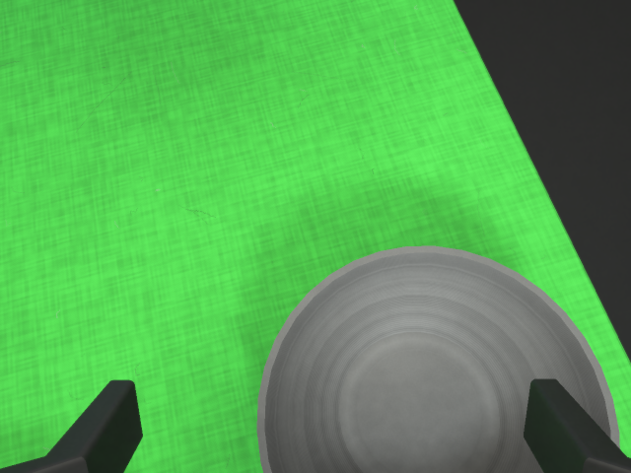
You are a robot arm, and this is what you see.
Which has the larger depth value, the spot at [107, 20] or the bowl seen at [419, 369]?
spot at [107, 20]
Which has the larger depth value, the spot at [396, 3] or the spot at [251, 351]?
spot at [396, 3]
Which has the larger depth value, the spot at [425, 218] or the spot at [298, 401]?
spot at [425, 218]
Which has the larger depth value, the spot at [337, 279] or the spot at [487, 108]?
spot at [487, 108]
If you stretched a string from the spot at [107, 20] straight to the bowl seen at [419, 369], how long would it be? (Unit: cm) Just the number.
28.4
